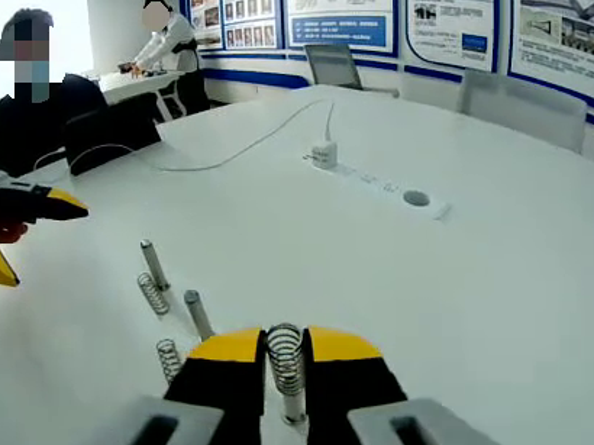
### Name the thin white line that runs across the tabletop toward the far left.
a white cable

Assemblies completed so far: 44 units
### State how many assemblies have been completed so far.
So far, 44 units have been completed.

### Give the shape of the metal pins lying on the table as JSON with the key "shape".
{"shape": "cylindrical"}

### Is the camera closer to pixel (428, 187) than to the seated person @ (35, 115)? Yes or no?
yes

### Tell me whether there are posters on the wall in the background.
Yes, there are posters on the wall in the background.

